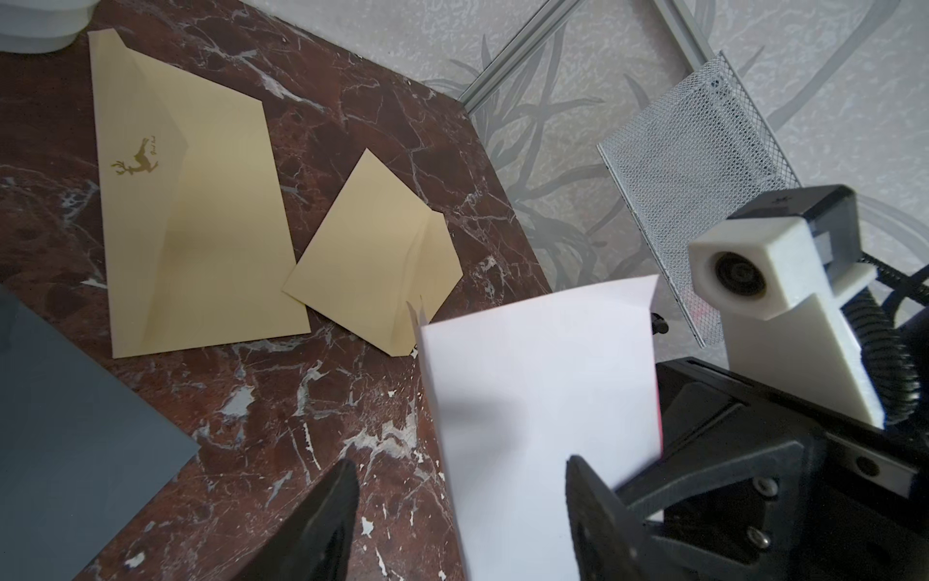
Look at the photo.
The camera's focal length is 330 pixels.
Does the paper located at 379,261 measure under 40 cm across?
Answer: yep
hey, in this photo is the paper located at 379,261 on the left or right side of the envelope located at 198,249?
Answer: right
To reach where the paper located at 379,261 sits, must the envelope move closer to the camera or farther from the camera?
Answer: farther
